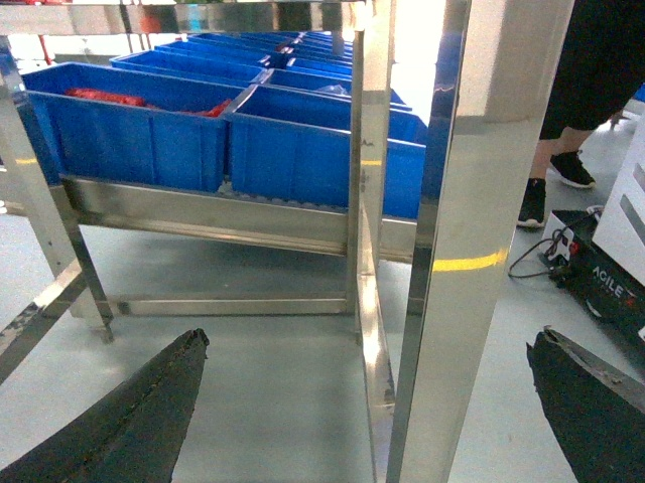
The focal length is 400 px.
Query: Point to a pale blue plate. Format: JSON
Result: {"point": null}
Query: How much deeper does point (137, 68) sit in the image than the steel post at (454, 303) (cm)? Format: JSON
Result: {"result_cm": 104.4}
